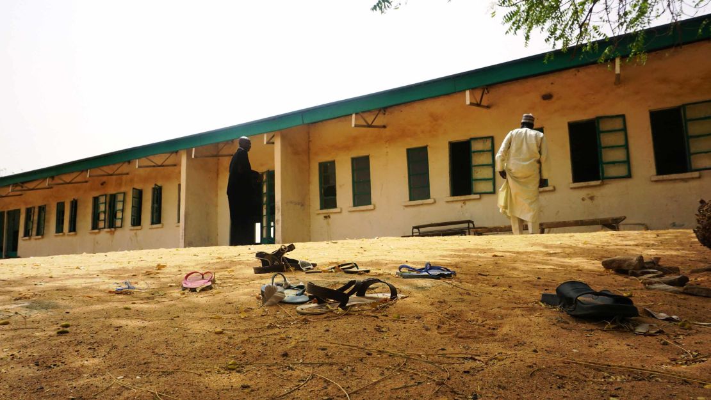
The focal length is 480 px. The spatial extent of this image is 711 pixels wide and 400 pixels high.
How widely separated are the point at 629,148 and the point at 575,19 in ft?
15.5

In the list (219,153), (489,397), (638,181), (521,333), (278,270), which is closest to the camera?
(489,397)

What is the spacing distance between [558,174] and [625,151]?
4.38 ft

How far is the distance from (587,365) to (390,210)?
405 inches

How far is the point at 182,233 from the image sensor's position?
1467 centimetres

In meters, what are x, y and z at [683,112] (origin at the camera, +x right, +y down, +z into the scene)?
(6.39, -1.70, 9.36)

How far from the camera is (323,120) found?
12.6 m

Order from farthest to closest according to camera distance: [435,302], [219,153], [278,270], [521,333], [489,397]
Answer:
[219,153] → [278,270] → [435,302] → [521,333] → [489,397]

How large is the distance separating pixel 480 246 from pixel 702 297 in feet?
10.3

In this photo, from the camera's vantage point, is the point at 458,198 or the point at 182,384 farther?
the point at 458,198

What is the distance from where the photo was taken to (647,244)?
19.4ft

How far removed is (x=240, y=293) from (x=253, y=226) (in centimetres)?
538

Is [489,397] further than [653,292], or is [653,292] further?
[653,292]

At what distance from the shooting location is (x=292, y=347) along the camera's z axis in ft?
8.38

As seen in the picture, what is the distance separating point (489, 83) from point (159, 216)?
12400mm

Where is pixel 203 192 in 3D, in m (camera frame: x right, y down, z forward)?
(-4.89, -0.25, 15.45)

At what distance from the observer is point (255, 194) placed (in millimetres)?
8883

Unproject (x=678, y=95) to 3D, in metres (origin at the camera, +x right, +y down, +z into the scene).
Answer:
(6.36, -2.05, 9.46)

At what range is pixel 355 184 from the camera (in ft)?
43.0

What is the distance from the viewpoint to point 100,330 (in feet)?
9.43

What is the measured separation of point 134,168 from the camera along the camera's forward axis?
722 inches

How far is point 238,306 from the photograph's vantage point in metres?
3.37
